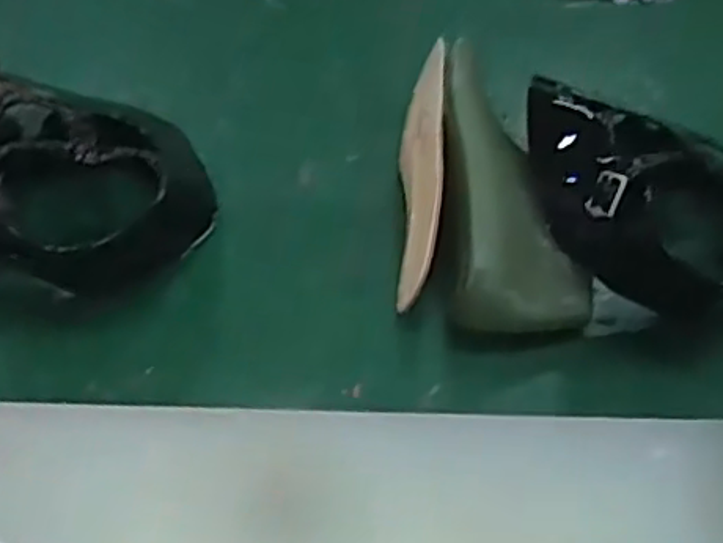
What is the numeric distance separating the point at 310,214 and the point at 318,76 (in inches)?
5.77

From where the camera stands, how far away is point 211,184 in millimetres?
577

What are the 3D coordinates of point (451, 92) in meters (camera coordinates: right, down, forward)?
(0.053, -0.104, 0.535)

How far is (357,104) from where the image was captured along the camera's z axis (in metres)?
0.638

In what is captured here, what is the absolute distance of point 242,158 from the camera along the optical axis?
0.598 metres

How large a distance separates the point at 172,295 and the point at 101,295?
4.1 cm

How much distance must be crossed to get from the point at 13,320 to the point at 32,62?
0.220m

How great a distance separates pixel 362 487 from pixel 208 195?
25.2 centimetres

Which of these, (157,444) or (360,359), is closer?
(157,444)

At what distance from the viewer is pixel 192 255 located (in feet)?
1.779

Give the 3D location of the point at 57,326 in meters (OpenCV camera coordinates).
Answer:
(-0.169, 0.030, 0.513)

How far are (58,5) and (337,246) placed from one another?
343 mm

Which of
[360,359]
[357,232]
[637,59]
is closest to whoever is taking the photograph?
[360,359]

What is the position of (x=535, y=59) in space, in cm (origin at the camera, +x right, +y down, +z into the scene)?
(12.7, -15.5, 66.9)

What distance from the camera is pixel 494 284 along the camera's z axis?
481 mm

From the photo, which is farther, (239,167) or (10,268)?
(239,167)

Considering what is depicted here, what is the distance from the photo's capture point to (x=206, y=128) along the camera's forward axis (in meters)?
0.618

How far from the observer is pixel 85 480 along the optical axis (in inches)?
15.46

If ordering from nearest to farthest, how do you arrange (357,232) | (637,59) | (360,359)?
(360,359) → (357,232) → (637,59)

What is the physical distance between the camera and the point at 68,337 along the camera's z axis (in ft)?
1.668

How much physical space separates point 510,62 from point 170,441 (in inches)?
15.58

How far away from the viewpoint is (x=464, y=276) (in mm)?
486
